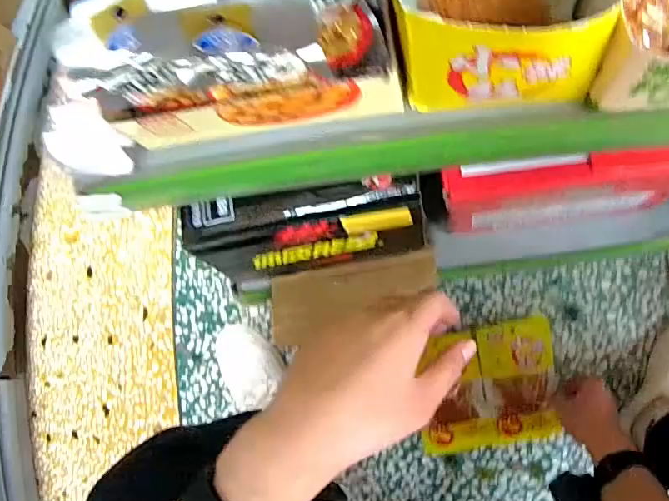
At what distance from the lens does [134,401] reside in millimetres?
840

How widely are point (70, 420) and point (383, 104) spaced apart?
880 millimetres

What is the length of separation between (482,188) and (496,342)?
1.069 ft

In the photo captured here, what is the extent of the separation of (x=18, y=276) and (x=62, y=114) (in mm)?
718

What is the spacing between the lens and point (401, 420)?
26.6 centimetres

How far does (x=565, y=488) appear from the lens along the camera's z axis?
0.43 meters

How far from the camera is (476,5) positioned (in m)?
0.26

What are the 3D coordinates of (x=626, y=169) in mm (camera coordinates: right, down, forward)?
(254, -70, 392)

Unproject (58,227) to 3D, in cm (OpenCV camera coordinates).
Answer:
(-56.1, -3.8, 92.7)

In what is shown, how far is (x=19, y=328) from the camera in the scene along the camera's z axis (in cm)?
89.1

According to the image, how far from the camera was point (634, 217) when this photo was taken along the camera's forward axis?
0.55m

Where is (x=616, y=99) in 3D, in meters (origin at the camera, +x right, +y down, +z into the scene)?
(0.165, -0.090, 0.261)

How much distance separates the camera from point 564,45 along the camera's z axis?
0.22 metres

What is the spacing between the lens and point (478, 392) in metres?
0.69

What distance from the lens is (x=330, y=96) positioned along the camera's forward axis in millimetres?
291
